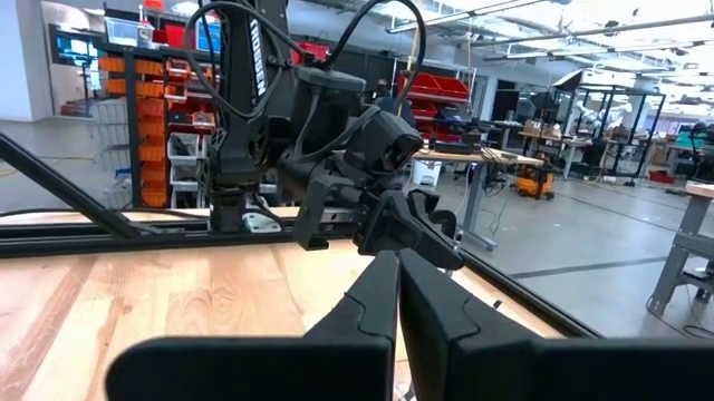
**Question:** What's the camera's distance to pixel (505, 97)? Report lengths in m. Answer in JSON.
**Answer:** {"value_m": 5.20}

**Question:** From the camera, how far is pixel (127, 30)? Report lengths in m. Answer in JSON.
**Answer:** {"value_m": 2.05}

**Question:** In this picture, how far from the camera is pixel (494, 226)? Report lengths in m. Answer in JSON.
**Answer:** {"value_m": 3.35}

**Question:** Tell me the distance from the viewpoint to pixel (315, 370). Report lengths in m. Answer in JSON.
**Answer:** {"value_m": 0.03}

